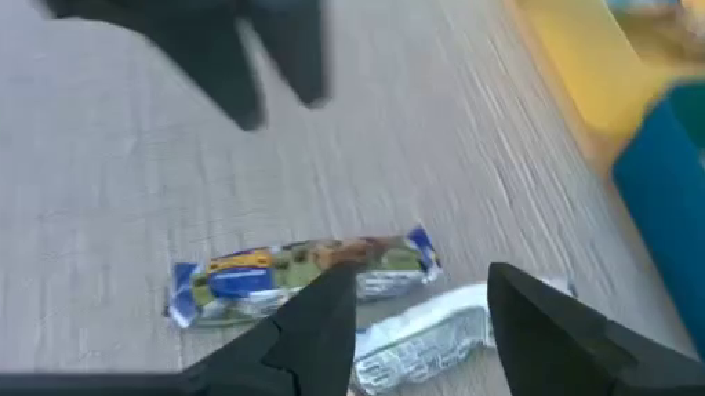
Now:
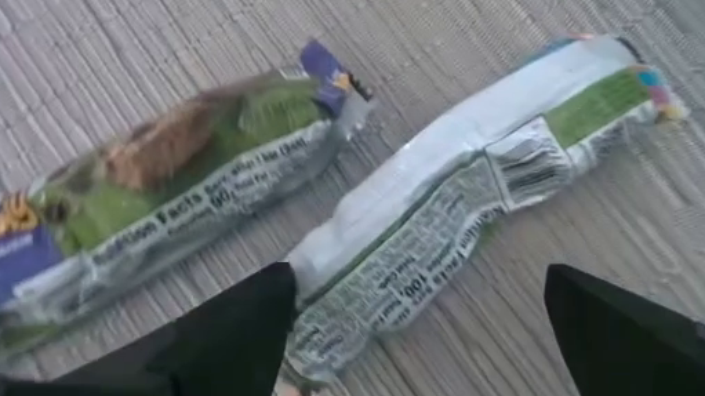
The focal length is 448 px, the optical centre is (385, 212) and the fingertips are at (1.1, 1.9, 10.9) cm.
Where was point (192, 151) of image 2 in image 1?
[356, 262]
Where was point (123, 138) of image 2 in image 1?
[325, 243]
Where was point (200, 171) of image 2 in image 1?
[355, 272]
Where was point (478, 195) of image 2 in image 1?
[473, 330]
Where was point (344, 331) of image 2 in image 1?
[391, 371]
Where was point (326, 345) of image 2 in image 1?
[379, 377]
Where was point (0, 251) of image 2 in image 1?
[247, 273]
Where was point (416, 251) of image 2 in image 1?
[439, 344]
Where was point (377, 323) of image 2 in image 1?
[409, 373]
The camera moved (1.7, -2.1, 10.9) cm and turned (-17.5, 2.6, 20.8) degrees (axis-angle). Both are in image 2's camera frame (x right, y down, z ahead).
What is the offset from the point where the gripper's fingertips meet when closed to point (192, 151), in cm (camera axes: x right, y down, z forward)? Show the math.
Match in image 1: (356, 262)
Lens distortion: small
With the camera's turn undone = (356, 262) rotated by (17.5, -2.6, -20.8) degrees = (330, 138)
Shift in x = 330 - 192 = 138 px
Pixels from centre = 330 - 385 = -55 px
Depth = (focal length * move right - pixels from centre * move ahead) / shift = (448 * 1.7 - (-55) * 10.9) / 138 = (761.6 - (-599.5)) / 138 = 1361.1 / 138 = 9.9 cm
Right of the camera = (x - centre x) * depth / focal length = (192 - 385) * 9.9 / 448 = -4.3 cm
Down from the camera = (y - centre y) * depth / focal length = (151 - 212) * 9.9 / 448 = -1.3 cm
From the fingertips = (right, down, depth) - fingertips = (-4.3, -1.3, 9.9) - (1.1, 1.9, 10.9) = (-5.4, -3.2, -1.0) cm
Would closing now pinch that exact spot? no
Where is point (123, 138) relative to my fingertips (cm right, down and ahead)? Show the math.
Match in image 1: (325, 243)
Lens distortion: small
With the camera's turn undone = (325, 243) rotated by (17.5, -2.6, -20.8) degrees = (293, 131)
Shift in x = 293 - 123 = 170 px
Pixels from centre = 293 - 385 = -92 px
Depth = (focal length * move right - pixels from centre * move ahead) / shift = (448 * 1.7 - (-92) * 10.9) / 170 = (761.6 - (-1002.8)) / 170 = 1764.4 / 170 = 10.4 cm
Right of the camera = (x - centre x) * depth / focal length = (123 - 385) * 10.4 / 448 = -6.1 cm
Down from the camera = (y - centre y) * depth / focal length = (138 - 212) * 10.4 / 448 = -1.7 cm
From the fingertips = (right, down, depth) - fingertips = (-6.1, -1.7, 10.4) - (1.1, 1.9, 10.9) = (-7.2, -3.6, -0.5) cm
Would closing now pinch that exact spot? no
